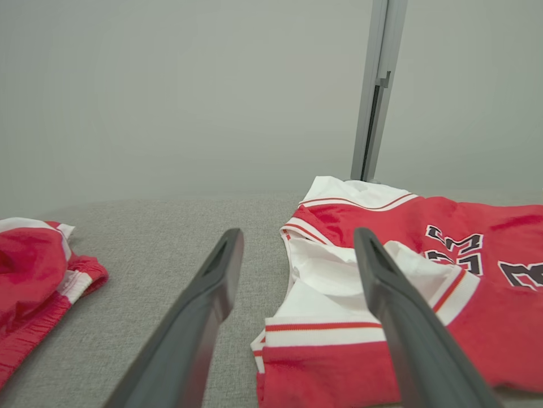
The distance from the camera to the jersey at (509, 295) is 0.167 m.
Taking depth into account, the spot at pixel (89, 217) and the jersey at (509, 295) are 0.447 m apart.
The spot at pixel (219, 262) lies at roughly 0.090 m from the camera.
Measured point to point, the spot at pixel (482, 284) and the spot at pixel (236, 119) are 0.607 m apart.
